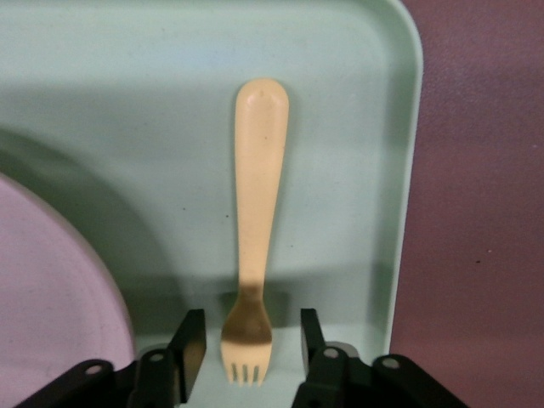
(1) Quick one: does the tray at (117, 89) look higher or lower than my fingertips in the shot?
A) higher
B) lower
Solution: A
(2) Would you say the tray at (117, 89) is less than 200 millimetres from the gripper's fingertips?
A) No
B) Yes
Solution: B
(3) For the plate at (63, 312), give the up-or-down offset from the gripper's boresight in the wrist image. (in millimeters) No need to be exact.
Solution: up: 9 millimetres
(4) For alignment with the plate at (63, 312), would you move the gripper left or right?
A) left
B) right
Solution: A
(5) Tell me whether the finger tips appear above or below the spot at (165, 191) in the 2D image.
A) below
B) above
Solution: A
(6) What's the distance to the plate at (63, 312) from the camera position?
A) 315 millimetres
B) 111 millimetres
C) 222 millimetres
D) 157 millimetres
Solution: D
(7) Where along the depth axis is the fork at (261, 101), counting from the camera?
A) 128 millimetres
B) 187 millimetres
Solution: A
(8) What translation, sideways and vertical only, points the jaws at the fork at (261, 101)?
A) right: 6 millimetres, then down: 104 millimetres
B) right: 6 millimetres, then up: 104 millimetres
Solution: B
